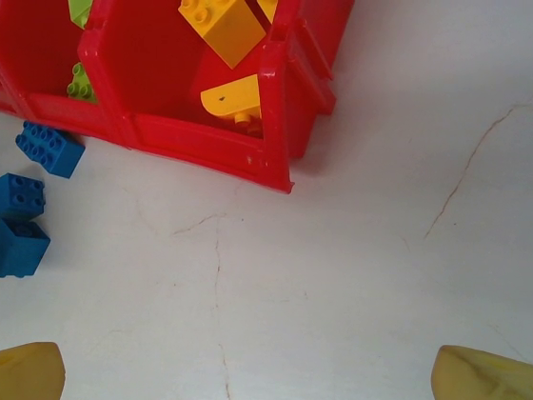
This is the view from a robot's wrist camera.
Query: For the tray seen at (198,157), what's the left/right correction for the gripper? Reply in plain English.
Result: Should be 2.9cm left.
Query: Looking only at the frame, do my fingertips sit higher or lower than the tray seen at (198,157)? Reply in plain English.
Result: The fingertips are lower in the frame.
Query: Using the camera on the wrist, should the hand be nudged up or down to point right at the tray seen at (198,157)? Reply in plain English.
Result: Up, in the camera frame.
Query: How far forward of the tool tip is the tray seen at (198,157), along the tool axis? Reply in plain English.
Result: 14.5cm.
